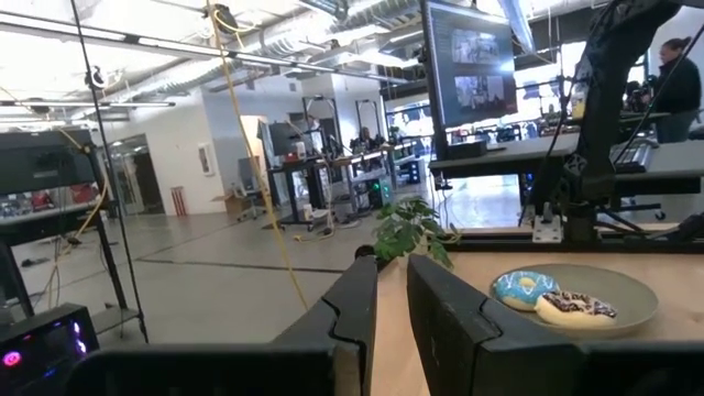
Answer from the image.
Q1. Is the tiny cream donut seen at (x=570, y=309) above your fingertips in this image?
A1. no

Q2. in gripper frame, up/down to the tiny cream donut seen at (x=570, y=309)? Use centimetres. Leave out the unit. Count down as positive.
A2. 21.0

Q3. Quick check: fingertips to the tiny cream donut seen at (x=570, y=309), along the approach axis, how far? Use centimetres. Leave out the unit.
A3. 25.7

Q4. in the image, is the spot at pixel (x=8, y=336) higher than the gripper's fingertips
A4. no

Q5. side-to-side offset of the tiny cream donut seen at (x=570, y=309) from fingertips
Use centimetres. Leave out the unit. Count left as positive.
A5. -24.7

